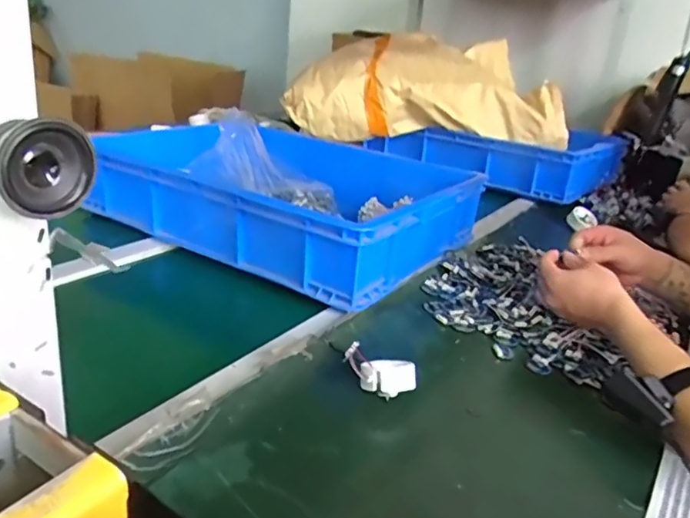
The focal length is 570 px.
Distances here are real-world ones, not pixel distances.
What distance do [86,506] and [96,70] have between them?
98.52 inches

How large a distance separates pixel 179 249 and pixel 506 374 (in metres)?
0.501

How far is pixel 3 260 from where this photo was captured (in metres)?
0.329

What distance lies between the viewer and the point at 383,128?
1.409m

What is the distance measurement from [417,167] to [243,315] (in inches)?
18.21

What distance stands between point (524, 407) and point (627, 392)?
10.4 centimetres

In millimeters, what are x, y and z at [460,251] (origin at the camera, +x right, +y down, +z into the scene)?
(191, -12, 943)

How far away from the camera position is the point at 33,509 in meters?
0.239

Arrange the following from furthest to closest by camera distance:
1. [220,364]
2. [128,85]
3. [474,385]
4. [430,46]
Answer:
[128,85] > [430,46] > [220,364] > [474,385]

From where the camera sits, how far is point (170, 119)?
93.68 inches

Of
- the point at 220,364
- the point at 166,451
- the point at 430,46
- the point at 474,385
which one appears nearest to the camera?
the point at 166,451

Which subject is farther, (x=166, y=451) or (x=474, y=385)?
(x=474, y=385)

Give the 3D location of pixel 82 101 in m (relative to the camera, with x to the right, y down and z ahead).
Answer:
(-1.134, -0.679, 2.445)

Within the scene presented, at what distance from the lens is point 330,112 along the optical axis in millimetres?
1372

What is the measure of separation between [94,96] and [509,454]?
7.935 feet

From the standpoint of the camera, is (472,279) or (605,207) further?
(605,207)

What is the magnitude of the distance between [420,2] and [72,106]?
1.527 m

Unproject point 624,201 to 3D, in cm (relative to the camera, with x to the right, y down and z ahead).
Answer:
(68.5, -14.1, 139.1)

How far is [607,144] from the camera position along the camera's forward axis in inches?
60.60

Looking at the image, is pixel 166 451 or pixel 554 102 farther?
pixel 554 102

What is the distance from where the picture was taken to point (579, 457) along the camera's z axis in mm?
547

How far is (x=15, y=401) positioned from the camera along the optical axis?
0.301 meters

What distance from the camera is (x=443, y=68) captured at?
4.374ft
